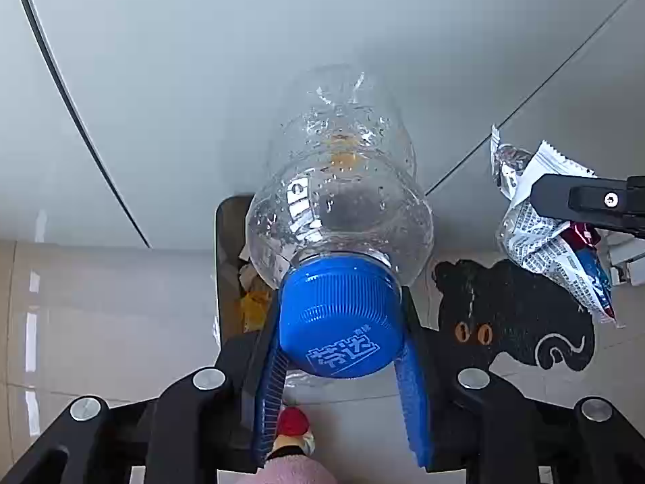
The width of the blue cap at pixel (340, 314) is 2.8 centimetres.
